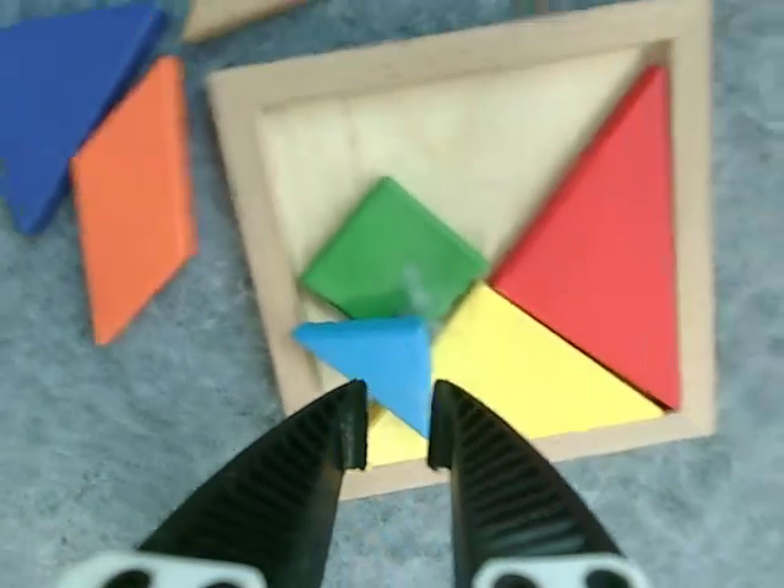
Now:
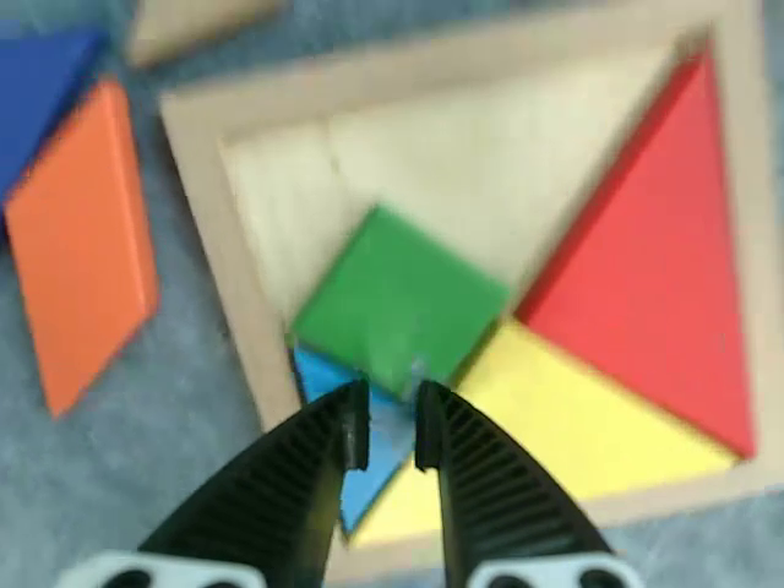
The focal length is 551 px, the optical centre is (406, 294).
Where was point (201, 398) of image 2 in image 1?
[222, 336]
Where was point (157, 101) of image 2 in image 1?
[204, 76]
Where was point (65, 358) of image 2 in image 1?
[113, 292]
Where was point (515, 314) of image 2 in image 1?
[489, 280]
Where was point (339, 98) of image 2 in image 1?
[356, 88]
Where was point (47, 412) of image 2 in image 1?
[90, 342]
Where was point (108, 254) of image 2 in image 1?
[156, 206]
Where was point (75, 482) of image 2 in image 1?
[108, 403]
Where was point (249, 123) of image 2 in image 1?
[280, 103]
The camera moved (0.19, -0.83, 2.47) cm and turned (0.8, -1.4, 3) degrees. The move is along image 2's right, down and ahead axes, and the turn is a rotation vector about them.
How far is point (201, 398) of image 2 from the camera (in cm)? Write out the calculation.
Same point in image 1: (222, 336)
Lens distortion: small
With the camera's turn undone = (222, 336) rotated by (-0.8, 1.4, -3) degrees = (239, 353)
Shift in y = 353 - 398 = -45 px
Pixels from centre = 353 - 294 = 59 px
Depth = (focal length × move down - pixels from centre × move ahead) / shift = (551 × (-0.83) - 59 × 2.47) / (-45) = (-457.33 - 145.73) / (-45) = -603.06 / (-45) = 13.4 cm
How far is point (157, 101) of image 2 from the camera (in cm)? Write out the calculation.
Same point in image 1: (204, 76)
Lens distortion: small
With the camera's turn undone = (204, 76) rotated by (-0.8, 1.4, -3) degrees = (209, 97)
Shift in x = 209 - 157 = 52 px
Pixels from centre = 209 - 406 = -197 px
Depth = (focal length × move right - pixels from centre × move ahead) / shift = (551 × 0.19 - (-197) × 2.47) / 52 = (104.69 - (-486.59)) / 52 = 591.28 / 52 = 11.4 cm
